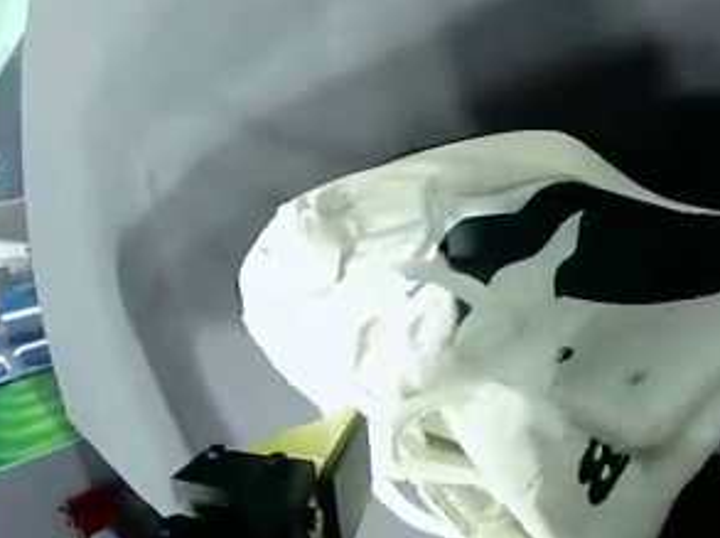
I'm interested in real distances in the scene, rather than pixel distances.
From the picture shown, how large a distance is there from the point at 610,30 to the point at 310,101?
0.466ft

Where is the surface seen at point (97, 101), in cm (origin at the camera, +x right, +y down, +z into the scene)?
(-25.6, -14.3, 42.6)

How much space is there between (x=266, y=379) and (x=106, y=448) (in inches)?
19.36

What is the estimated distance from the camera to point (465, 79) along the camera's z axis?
0.18 metres

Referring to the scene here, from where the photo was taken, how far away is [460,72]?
185 mm

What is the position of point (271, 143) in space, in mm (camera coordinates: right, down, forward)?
(-48, -63, 264)

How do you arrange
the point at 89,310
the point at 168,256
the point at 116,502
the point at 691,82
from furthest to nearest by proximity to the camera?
the point at 116,502, the point at 89,310, the point at 168,256, the point at 691,82

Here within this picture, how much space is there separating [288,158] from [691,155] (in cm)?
18.6

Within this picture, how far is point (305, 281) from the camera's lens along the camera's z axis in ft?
0.56

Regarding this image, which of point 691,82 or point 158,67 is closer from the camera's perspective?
point 691,82

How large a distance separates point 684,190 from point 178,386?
387 mm

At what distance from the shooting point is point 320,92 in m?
0.23

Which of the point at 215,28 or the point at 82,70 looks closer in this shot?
the point at 215,28

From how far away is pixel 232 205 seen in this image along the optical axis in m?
0.30

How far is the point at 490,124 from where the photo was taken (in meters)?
0.18

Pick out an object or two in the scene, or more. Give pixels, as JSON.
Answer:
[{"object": "tongue", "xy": [497, 379]}]

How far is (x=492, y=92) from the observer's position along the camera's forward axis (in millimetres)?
178

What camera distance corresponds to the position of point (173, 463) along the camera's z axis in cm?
46.7
